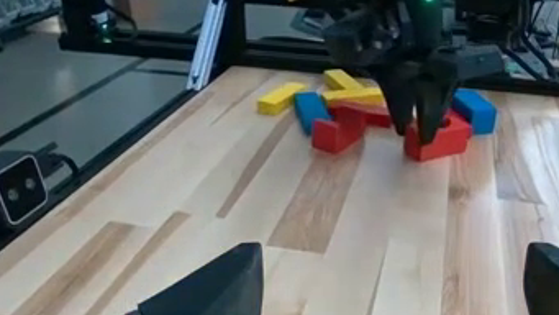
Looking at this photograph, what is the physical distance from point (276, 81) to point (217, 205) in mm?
319

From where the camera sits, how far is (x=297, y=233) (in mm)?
416

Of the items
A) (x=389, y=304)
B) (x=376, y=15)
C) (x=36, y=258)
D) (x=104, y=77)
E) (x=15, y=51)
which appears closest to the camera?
(x=389, y=304)

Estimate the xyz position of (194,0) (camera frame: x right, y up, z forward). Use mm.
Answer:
(-745, 1405, 4967)

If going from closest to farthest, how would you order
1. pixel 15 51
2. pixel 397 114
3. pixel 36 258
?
pixel 36 258
pixel 397 114
pixel 15 51

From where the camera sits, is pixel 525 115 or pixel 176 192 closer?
pixel 176 192

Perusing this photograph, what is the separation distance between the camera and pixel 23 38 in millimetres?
4291

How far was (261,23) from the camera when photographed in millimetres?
974

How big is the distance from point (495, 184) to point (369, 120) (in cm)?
16.5

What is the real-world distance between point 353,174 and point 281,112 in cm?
16.7

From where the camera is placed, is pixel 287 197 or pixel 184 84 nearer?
pixel 287 197

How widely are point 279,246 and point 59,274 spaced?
0.153 m

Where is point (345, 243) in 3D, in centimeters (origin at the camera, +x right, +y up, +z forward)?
(5.1, -6.6, 40.3)

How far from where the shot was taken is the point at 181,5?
4823 millimetres

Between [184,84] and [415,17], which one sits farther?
[184,84]

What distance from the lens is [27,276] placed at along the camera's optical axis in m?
0.383

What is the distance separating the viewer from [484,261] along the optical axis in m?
0.375

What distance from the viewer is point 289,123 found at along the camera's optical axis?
604 mm

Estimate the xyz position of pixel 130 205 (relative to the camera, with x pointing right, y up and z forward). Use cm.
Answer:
(-12.3, -4.1, 46.1)

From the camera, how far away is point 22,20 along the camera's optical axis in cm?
414.4

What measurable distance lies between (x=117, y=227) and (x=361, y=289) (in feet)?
0.660

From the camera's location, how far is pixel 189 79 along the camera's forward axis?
0.718 meters

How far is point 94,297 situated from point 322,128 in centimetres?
26.9
